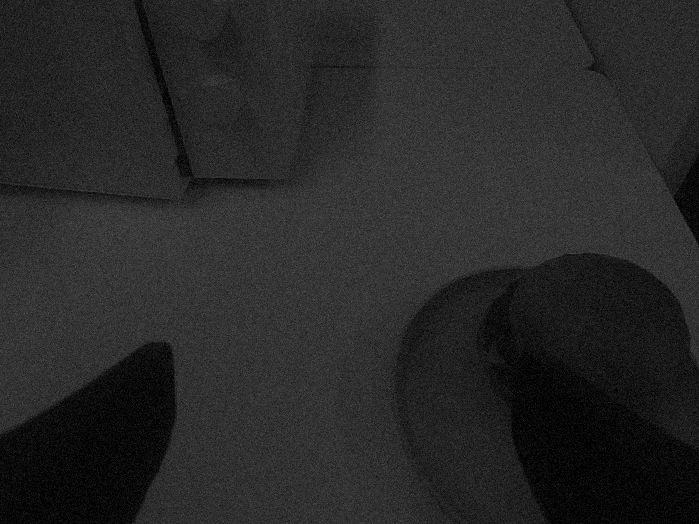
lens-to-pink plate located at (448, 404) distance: 14 inches
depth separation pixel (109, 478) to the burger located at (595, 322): 8 inches
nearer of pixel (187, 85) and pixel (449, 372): pixel (449, 372)
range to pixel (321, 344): 16 inches
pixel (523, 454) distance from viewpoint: 5 inches
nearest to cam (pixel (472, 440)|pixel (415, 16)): pixel (472, 440)
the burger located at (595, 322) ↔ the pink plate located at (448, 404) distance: 4 inches
